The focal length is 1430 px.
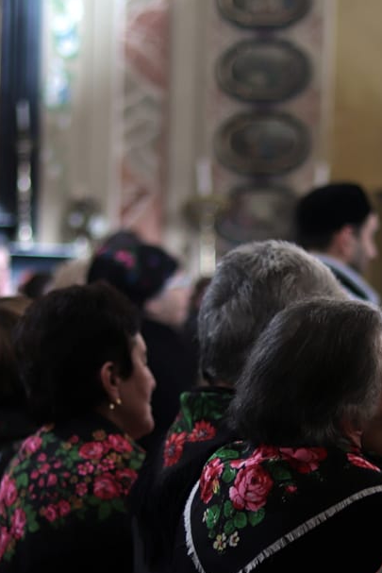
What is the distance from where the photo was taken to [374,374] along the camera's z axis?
202cm

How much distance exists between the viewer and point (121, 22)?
1098 cm

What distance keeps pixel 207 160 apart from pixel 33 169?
1285 millimetres

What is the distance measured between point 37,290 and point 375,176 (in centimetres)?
584

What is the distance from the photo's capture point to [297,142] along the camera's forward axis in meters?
10.6

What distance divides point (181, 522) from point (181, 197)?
28.4ft

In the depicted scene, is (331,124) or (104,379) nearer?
(104,379)

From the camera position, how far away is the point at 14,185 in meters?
10.6

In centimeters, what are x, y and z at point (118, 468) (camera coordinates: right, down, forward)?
(-14, 35, 271)

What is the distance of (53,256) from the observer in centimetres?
976

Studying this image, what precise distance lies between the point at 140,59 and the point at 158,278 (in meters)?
7.18

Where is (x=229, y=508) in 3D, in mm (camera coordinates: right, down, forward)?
(56, 323, 2072)

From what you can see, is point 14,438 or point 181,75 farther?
point 181,75

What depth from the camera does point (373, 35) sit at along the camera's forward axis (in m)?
10.7

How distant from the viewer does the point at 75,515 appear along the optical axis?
2675mm

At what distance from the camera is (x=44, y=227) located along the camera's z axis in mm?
10775

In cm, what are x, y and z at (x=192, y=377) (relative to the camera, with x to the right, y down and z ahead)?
(0, 23, 362)

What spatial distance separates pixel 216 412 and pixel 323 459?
0.42 metres

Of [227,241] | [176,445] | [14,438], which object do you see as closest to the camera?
[176,445]

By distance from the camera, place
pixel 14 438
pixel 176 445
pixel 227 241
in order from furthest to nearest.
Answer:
pixel 227 241 > pixel 14 438 > pixel 176 445

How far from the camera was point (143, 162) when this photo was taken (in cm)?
1094

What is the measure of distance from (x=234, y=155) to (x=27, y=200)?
1.57m
